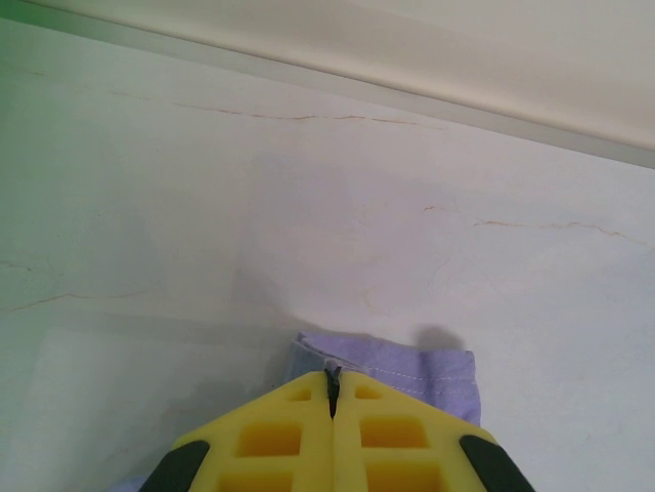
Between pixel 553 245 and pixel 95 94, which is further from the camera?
pixel 553 245

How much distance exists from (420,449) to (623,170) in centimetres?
31.9

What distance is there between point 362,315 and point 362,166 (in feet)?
0.281

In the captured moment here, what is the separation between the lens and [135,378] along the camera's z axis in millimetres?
162

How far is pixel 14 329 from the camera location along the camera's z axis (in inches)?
6.17

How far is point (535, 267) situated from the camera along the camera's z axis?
23.8 cm

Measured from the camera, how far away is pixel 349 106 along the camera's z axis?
0.243 meters

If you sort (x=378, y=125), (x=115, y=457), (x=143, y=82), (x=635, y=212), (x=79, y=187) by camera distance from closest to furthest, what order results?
1. (x=115, y=457)
2. (x=79, y=187)
3. (x=143, y=82)
4. (x=378, y=125)
5. (x=635, y=212)

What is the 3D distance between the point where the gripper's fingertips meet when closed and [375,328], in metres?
0.106

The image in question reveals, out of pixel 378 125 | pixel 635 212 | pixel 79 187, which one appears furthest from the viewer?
pixel 635 212

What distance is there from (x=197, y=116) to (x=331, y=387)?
7.00 inches

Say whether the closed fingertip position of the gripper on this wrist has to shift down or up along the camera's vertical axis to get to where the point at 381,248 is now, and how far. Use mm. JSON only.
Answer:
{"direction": "up", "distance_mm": 33}

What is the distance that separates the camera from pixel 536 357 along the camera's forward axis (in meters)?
0.215

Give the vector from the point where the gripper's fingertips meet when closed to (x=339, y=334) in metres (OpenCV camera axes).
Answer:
(0.004, 0.007, 0.098)

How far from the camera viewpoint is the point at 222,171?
20.5 centimetres

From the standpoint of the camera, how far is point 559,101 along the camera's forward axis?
28.7 centimetres

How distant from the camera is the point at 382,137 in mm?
241

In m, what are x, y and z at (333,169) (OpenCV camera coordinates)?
(0.003, -0.042, 0.224)

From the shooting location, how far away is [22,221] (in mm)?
171

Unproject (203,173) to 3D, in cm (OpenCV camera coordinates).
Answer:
(-6.3, -3.6, 20.2)

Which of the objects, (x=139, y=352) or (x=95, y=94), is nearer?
(x=139, y=352)

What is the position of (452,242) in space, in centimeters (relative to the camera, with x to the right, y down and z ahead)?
(7.1, -0.2, 22.8)

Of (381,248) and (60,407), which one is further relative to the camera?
(381,248)

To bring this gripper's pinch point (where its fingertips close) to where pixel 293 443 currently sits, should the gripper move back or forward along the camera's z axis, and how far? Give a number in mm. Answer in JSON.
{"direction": "back", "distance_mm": 21}

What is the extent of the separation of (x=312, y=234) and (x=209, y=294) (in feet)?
0.194

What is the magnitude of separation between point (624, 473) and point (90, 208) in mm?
293

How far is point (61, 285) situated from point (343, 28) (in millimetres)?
203
